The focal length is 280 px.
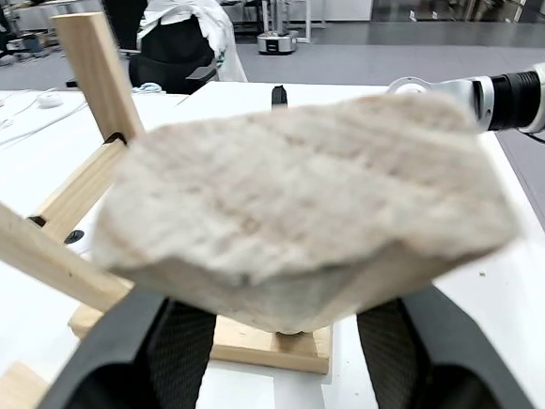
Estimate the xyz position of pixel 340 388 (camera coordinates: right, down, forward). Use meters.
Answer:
(0.053, 0.144, 0.213)

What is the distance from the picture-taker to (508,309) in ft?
0.809

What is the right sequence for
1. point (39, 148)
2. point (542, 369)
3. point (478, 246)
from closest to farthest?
point (478, 246) → point (542, 369) → point (39, 148)

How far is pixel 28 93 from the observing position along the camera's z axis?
3.074ft

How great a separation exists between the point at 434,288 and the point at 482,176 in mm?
33

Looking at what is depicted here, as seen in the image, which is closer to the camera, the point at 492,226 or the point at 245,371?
the point at 492,226

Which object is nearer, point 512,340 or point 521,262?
point 512,340

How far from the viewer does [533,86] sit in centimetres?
29.0

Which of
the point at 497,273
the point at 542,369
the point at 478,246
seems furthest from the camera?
the point at 497,273

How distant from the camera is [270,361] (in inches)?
8.80

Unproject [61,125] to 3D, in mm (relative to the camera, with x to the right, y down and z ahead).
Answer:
(-498, -185, 703)

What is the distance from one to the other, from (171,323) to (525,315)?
315 millimetres

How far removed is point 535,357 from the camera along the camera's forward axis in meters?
0.214

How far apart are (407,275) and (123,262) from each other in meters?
0.045

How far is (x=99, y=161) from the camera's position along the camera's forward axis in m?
0.235

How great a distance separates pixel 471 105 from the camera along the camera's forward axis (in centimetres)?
29.8

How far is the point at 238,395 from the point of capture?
0.217 m

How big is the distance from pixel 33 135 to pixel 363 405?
0.826m

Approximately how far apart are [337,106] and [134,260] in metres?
0.041

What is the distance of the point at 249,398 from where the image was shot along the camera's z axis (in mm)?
215

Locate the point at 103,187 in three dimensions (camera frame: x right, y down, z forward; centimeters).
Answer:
(-13.5, -1.3, 23.5)

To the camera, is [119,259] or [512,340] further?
[512,340]

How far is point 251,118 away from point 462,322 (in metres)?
0.058
